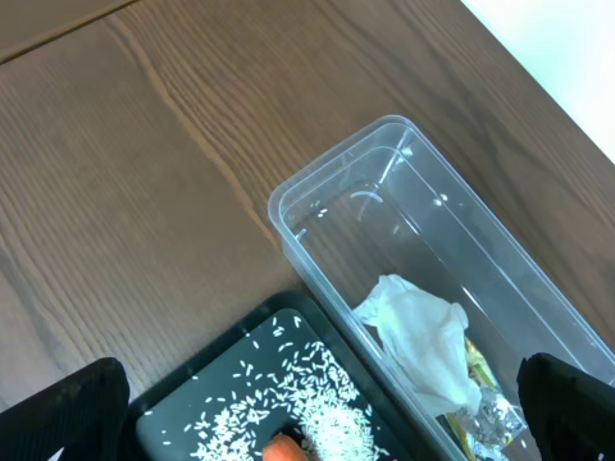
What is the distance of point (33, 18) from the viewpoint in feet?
1.380

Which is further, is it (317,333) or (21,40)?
(21,40)

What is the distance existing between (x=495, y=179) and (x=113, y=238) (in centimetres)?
37.6

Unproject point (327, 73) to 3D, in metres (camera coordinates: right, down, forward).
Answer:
(0.022, -0.168, 0.443)

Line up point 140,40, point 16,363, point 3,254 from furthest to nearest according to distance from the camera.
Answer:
point 140,40
point 3,254
point 16,363

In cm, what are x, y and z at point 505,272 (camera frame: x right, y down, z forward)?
(16.7, 3.5, 34.3)

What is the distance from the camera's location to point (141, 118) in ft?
1.325

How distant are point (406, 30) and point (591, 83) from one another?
7.98 inches

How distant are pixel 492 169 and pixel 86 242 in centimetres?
39.9

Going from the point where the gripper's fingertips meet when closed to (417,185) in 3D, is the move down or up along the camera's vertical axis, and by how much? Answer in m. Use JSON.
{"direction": "up", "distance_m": 0.076}

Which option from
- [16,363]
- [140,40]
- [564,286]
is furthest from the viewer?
[140,40]

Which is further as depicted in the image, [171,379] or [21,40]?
[21,40]

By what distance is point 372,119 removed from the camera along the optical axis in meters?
0.433

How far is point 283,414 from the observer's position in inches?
13.40

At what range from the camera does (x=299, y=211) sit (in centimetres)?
35.3

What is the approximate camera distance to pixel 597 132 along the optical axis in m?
0.429

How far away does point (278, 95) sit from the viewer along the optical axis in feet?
1.408

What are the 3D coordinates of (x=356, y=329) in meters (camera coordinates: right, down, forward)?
(0.038, 0.076, 0.319)

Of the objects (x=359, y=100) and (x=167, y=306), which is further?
(x=359, y=100)

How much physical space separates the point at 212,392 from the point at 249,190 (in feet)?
0.591

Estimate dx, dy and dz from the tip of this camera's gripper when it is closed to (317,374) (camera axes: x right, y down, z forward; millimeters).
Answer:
(6, 88, 257)

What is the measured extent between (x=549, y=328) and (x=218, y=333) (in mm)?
274

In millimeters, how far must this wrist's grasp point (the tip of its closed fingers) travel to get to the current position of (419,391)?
272

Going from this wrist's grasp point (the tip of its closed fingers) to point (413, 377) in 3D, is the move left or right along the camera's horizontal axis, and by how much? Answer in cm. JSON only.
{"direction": "right", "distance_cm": 8.5}

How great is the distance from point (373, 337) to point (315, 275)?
11.1 cm

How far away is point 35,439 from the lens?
6.8 cm

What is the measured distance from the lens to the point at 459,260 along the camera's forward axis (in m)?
0.387
